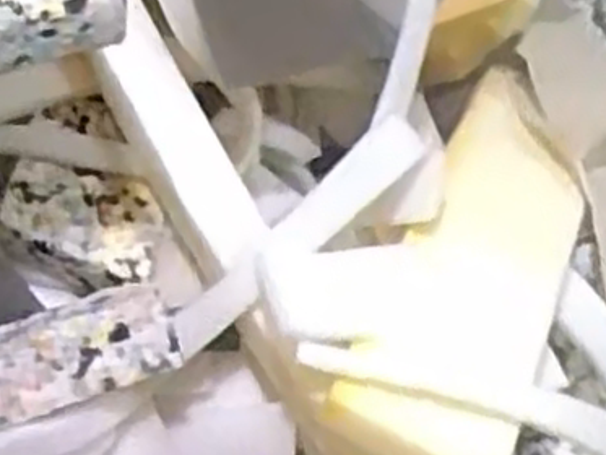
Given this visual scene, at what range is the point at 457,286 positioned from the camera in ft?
2.562

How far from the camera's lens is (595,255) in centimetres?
92.9

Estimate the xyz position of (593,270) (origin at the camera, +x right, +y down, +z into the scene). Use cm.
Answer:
(22.4, 3.4, 93.0)

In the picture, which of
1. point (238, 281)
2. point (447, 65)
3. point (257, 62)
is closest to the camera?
point (238, 281)

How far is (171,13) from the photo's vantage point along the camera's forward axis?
2.615 feet

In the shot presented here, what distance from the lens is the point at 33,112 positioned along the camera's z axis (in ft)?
2.508

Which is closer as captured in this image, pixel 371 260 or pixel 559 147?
pixel 371 260

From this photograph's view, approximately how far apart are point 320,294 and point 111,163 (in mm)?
178

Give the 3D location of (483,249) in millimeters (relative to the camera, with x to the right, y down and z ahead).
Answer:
(126, 16, 834)

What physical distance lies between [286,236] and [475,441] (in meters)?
0.179

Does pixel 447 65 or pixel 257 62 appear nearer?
pixel 257 62

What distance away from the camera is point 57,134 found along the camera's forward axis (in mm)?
768

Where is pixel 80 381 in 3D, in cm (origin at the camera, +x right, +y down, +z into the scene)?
(-14.0, 9.7, 69.0)

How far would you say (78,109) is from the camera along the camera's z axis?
2.571 ft

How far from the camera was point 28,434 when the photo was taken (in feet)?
2.222

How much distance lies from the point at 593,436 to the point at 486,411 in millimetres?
103

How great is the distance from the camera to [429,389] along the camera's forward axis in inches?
27.65

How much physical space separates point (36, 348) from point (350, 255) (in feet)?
0.720

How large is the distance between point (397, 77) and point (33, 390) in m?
0.329

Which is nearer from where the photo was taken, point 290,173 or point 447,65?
point 290,173

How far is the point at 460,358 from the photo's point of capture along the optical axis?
728 mm

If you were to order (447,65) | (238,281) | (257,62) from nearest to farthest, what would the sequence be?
(238,281) → (257,62) → (447,65)

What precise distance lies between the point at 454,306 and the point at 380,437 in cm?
11.2
